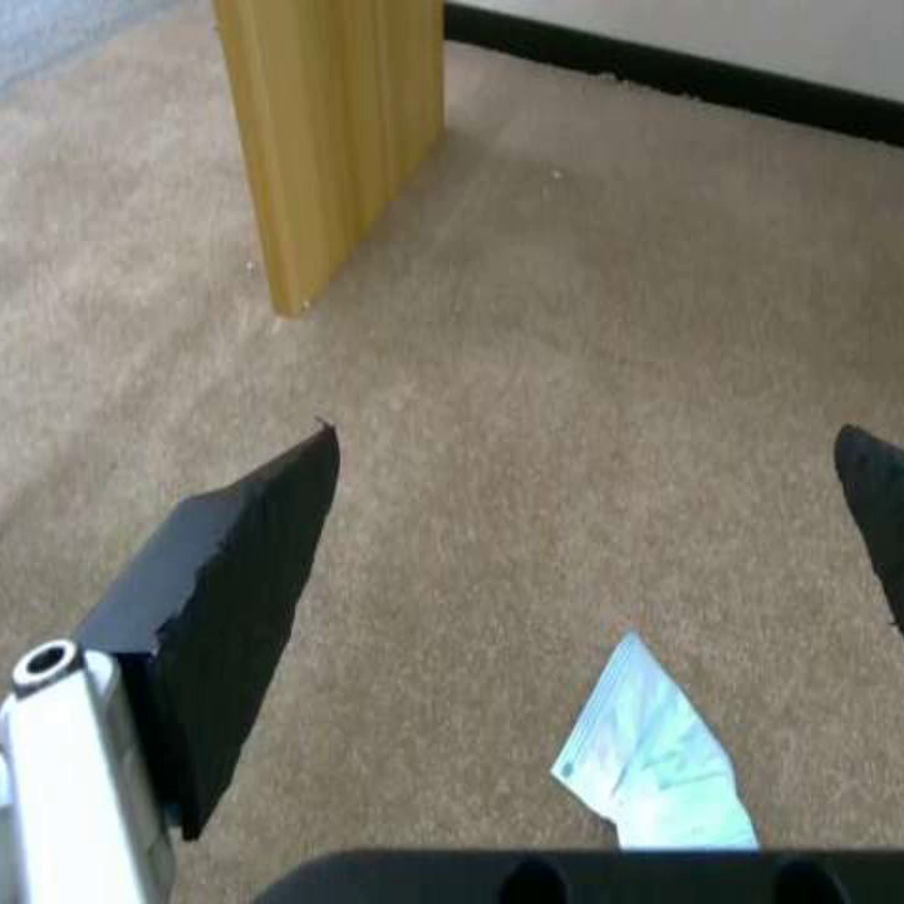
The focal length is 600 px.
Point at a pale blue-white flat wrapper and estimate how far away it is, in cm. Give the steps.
Position in the image: (653, 761)
Endpoints: (599, 816), (708, 727)
Span in the image = sqrt((708 - 599)^2 + (816 - 727)^2) = 141 px
True span: about 7.8 cm
Distance = focal length * true span / span in the image = 600 * 7.8 / 141 = 33.2 cm
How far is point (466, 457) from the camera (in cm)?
50.2
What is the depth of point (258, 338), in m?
0.566
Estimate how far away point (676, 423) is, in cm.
54.1
